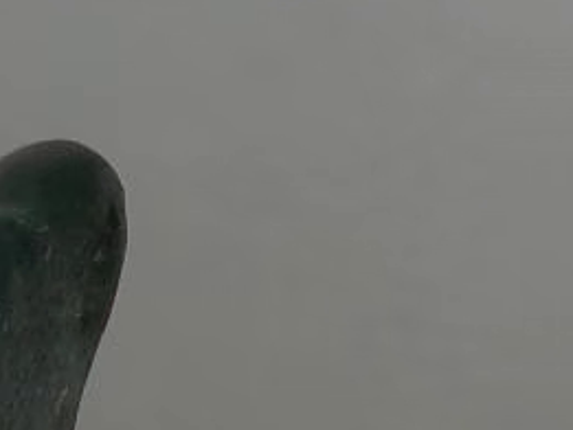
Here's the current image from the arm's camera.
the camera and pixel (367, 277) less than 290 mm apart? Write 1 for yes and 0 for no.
0
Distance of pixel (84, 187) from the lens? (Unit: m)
about 0.094 m
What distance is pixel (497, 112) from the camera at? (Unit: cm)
about 46.4 cm
